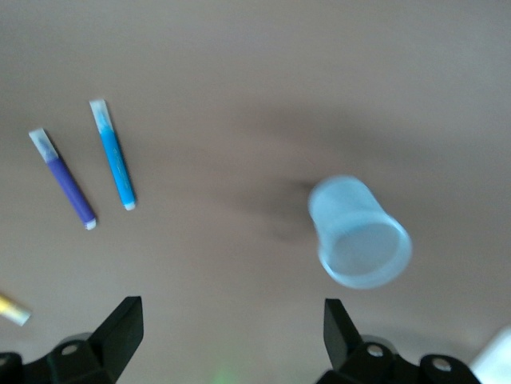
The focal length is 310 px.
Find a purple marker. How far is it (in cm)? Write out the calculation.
Location: (56, 164)
Edge pixels: (35, 130), (94, 227)
Apparent span = sqrt((94 - 35)^2 + (227 - 130)^2) = 114 px
Real span ≈ 13.2 cm
Depth = focal length * real span / apparent span = 310 * 13.2 / 114 = 35.9 cm
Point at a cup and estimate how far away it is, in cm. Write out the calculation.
Location: (348, 203)
Edge pixels: (312, 190), (391, 279)
Apparent span = sqrt((391 - 312)^2 + (279 - 190)^2) = 119 px
Real span ≈ 13.4 cm
Depth = focal length * real span / apparent span = 310 * 13.4 / 119 = 34.9 cm
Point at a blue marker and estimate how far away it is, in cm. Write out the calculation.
Location: (98, 106)
Edge pixels: (96, 100), (131, 209)
Apparent span = sqrt((131 - 96)^2 + (209 - 100)^2) = 114 px
Real span ≈ 13.5 cm
Depth = focal length * real span / apparent span = 310 * 13.5 / 114 = 36.7 cm
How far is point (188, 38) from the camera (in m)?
0.309
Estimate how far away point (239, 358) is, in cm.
52.5
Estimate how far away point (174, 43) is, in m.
0.311
